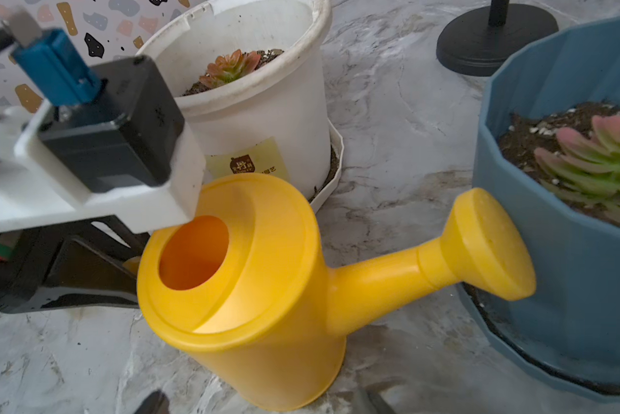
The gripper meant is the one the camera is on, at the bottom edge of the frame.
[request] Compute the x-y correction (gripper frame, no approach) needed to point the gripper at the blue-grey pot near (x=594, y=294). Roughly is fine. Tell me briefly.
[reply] The move is 0.13 m right and 0.01 m up.
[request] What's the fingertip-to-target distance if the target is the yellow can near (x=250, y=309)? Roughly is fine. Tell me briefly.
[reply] Distance is 0.05 m.
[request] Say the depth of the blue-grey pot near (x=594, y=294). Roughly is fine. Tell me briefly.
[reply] It's roughly 0.13 m from the lens.
